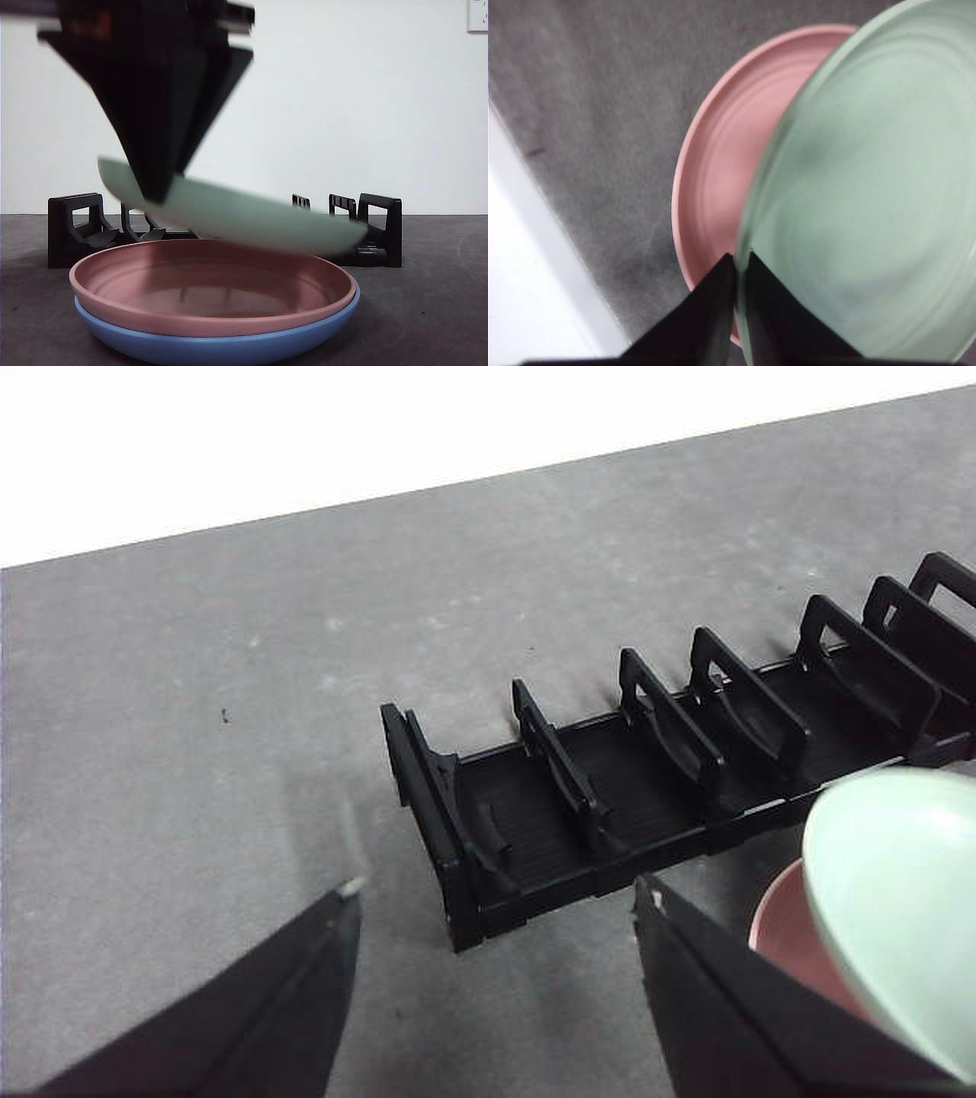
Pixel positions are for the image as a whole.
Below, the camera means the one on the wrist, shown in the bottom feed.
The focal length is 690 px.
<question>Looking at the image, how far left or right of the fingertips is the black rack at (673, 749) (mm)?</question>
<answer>It's 105 millimetres to the right.</answer>
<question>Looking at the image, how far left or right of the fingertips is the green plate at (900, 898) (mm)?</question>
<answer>It's 171 millimetres to the right.</answer>
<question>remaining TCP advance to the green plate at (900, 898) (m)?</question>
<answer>Something like 0.149 metres.</answer>
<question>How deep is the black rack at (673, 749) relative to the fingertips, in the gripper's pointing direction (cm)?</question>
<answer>The black rack at (673, 749): 28.9 centimetres.</answer>
